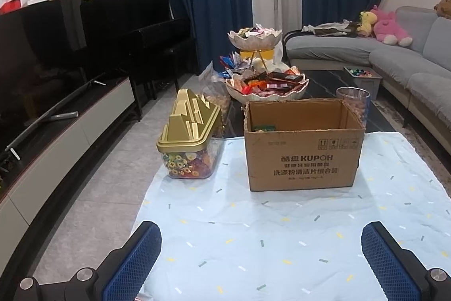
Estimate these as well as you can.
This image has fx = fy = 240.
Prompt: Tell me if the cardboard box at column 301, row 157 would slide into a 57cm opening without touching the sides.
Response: yes

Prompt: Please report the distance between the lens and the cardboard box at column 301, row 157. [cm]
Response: about 47.5cm

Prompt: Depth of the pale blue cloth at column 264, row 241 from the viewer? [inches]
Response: about 16.7in

